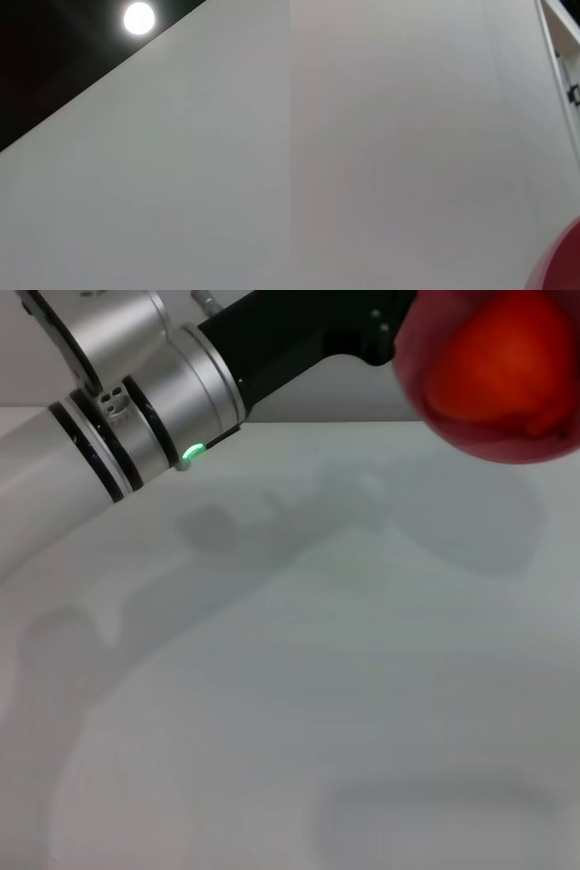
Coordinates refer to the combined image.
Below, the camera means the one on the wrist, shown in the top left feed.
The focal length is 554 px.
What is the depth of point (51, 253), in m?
0.902
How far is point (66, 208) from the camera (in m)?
0.981
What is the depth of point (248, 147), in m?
0.772
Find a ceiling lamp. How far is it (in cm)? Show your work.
Location: (139, 17)
Edge pixels: (139, 2), (139, 35)
Size in the image = 35 - 2 = 33 px
Real size ≈ 22.1 cm
Distance from the camera = focal length · real size / size in the image = 554 · 22.1 / 33 = 371.0 cm
